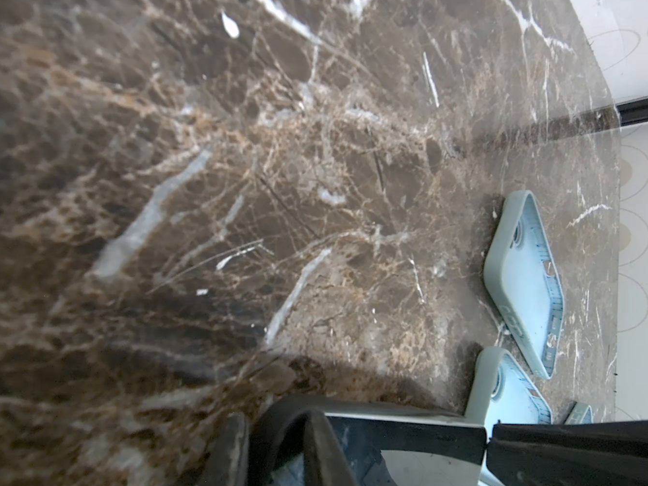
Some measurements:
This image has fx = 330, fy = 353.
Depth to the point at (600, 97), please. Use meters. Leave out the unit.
0.506
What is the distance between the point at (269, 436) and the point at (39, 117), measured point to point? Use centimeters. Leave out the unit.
9.5
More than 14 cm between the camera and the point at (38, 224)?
no
